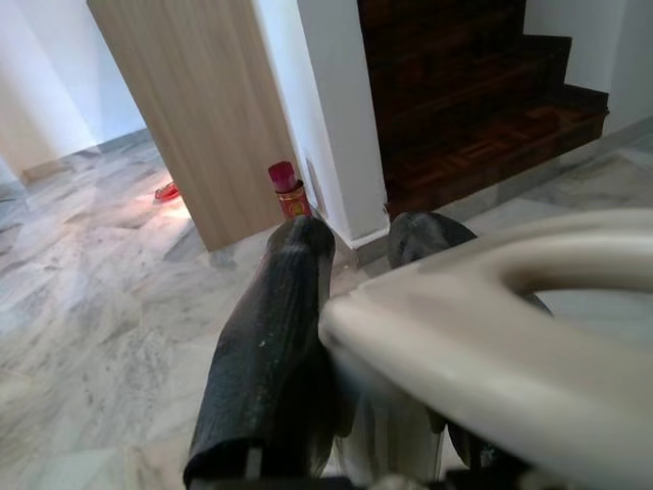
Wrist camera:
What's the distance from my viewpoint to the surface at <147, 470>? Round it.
Approximately 93 cm.
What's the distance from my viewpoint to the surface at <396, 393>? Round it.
Approximately 10 cm.
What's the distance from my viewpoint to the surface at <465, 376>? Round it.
Approximately 8 cm.
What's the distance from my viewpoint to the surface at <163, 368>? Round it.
Approximately 116 cm.
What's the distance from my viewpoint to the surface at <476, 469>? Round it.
Approximately 8 cm.
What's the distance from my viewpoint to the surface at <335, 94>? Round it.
Approximately 104 cm.
